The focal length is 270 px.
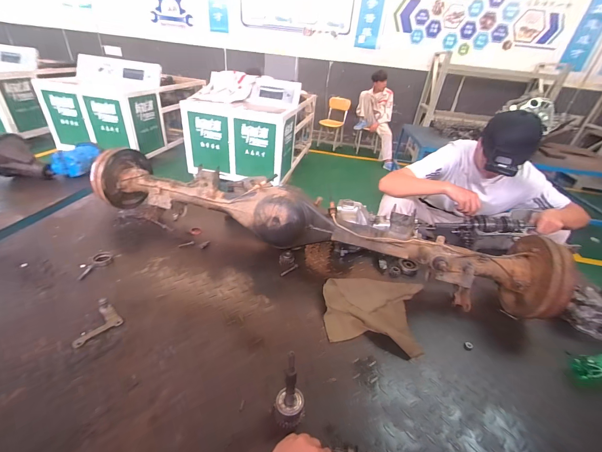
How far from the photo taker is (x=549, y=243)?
0.699m

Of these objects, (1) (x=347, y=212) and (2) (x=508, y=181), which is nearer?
(1) (x=347, y=212)

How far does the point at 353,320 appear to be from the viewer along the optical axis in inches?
28.41

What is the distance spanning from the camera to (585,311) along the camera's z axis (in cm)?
75.1

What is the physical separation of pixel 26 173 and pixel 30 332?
104.1 centimetres

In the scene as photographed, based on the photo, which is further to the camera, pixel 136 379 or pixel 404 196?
pixel 404 196

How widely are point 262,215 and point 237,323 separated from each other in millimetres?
328

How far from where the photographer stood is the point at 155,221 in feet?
3.309

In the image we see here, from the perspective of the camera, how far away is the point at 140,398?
524 millimetres

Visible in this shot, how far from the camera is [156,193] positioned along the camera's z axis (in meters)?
1.003

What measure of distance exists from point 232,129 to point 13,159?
1737mm

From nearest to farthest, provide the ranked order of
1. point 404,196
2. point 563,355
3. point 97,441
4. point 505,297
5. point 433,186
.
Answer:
1. point 97,441
2. point 563,355
3. point 505,297
4. point 433,186
5. point 404,196

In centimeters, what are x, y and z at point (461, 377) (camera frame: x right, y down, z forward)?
(37.9, 35.6, 62.9)

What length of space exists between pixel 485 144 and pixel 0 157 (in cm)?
207.2

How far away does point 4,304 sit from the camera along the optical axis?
0.672m

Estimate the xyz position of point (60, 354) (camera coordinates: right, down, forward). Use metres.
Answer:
(-0.519, 0.276, 0.576)

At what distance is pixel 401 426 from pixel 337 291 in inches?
13.84

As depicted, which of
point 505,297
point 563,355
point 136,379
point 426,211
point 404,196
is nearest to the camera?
point 136,379

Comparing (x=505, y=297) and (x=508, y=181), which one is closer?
(x=505, y=297)

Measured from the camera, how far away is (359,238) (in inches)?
32.88

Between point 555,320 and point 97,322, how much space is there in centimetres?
127.1

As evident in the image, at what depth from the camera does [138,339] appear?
0.622 m

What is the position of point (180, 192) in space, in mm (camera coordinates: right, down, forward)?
(-439, -123, 971)
